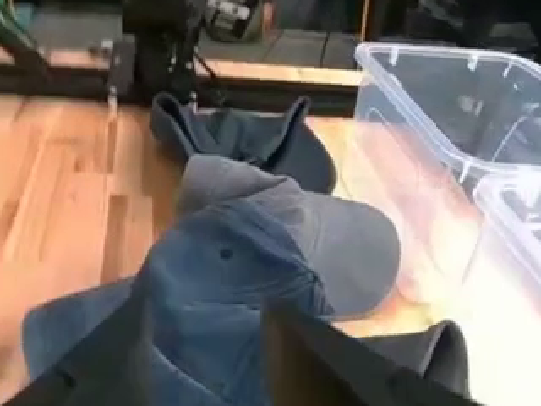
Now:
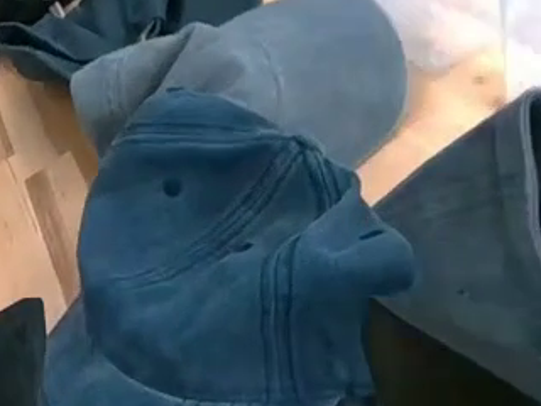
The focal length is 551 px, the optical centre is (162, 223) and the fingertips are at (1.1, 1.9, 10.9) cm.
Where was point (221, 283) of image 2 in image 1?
[235, 315]
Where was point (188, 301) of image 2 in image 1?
[208, 313]
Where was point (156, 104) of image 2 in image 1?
[248, 204]
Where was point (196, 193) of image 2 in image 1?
[238, 265]
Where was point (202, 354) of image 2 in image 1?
[199, 344]
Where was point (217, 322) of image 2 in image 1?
[219, 332]
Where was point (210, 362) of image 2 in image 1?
[201, 351]
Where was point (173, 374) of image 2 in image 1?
[178, 344]
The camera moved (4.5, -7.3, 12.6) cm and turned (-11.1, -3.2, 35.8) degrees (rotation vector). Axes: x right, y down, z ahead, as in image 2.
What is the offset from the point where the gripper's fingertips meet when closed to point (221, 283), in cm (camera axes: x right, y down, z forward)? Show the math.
Same point in image 1: (235, 315)
Lens distortion: small
With the camera's turn undone = (235, 315) rotated by (11.1, 3.2, -35.8) degrees = (272, 145)
Parallax in y = 145 - 283 = -138 px
Pixels from centre = 145 - 223 = -78 px
Depth = (focal length · move down - pixels from centre · move ahead) / parallax = (551 · (-7.3) - (-78) · 12.6) / (-138) = (-4022.3 - (-982.8)) / (-138) = -3039.5 / (-138) = 22.0 cm
Right of the camera = (x - centre x) · depth / focal length = (221 - 162) · 22.0 / 551 = 2.4 cm
Down from the camera = (y - centre y) · depth / focal length = (283 - 223) · 22.0 / 551 = 2.4 cm
Offset = (right, down, depth) - fingertips = (2.4, 2.4, 22.0) - (1.1, 1.9, 10.9) = (1.3, 0.5, 11.1) cm
Between the fingers? no
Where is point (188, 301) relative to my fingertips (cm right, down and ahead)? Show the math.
Same point in image 1: (208, 313)
Lens distortion: small
With the camera's turn undone = (208, 313) rotated by (11.1, 3.2, -35.8) degrees = (249, 159)
Parallax in y = 159 - 301 = -142 px
Pixels from centre = 159 - 223 = -64 px
Depth = (focal length · move down - pixels from centre · move ahead) / parallax = (551 · (-7.3) - (-64) · 12.6) / (-142) = (-4022.3 - (-806.4)) / (-142) = -3215.9 / (-142) = 22.6 cm
Right of the camera = (x - centre x) · depth / focal length = (188 - 162) · 22.6 / 551 = 1.1 cm
Down from the camera = (y - centre y) · depth / focal length = (301 - 223) · 22.6 / 551 = 3.2 cm
Offset = (right, down, depth) - fingertips = (1.1, 3.2, 22.6) - (1.1, 1.9, 10.9) = (0.0, 1.3, 11.7) cm
Between the fingers? no
